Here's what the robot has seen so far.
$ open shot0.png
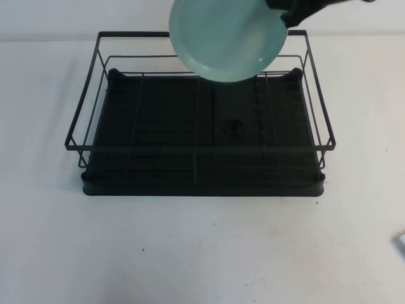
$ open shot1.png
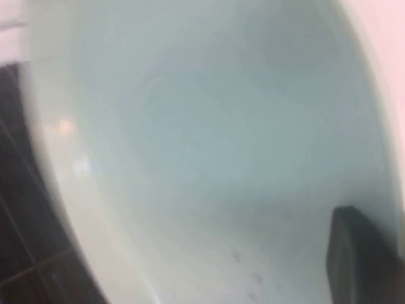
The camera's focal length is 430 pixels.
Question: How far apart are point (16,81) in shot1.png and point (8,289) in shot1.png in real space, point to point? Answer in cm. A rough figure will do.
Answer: 21

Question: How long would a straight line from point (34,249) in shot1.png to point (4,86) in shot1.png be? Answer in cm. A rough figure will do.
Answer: 17

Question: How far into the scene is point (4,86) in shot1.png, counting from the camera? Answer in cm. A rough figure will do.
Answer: 43

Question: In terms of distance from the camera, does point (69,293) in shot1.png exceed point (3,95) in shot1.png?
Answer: nope

